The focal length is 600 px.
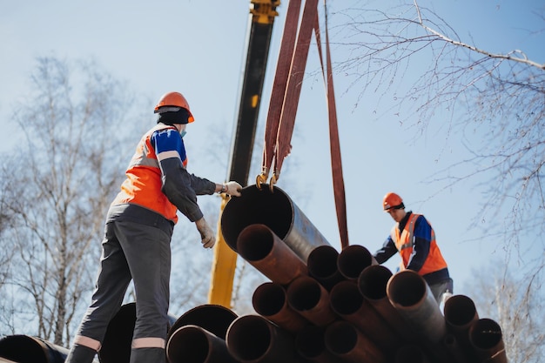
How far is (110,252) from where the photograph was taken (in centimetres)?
398

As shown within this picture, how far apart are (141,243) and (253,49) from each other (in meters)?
4.56

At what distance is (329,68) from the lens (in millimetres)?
5145

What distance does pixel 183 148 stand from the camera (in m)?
4.10

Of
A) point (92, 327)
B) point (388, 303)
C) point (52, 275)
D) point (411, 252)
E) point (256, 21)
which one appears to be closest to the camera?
point (388, 303)

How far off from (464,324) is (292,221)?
4.17 feet

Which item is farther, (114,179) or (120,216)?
(114,179)

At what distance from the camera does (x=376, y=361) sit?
3.14 metres

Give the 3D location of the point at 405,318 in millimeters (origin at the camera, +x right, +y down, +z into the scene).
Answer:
(649, 668, 2955)

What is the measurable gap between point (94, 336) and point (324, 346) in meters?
1.51

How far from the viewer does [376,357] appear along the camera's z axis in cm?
314

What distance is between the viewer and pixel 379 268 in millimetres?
3064

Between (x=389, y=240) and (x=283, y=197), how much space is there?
8.99ft

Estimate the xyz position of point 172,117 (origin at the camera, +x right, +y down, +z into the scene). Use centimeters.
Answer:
(-71, -46, 433)

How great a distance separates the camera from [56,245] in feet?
45.9

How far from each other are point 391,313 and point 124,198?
75.0 inches

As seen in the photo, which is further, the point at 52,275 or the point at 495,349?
the point at 52,275

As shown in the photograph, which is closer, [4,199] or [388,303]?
[388,303]

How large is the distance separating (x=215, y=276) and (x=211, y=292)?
0.82 ft

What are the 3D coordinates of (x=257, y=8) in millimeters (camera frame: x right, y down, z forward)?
(-193, -2192, 7652)

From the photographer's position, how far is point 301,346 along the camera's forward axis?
10.5ft

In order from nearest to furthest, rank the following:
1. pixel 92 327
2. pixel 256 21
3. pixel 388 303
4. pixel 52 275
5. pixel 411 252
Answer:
pixel 388 303, pixel 92 327, pixel 411 252, pixel 256 21, pixel 52 275

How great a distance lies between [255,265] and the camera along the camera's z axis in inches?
123
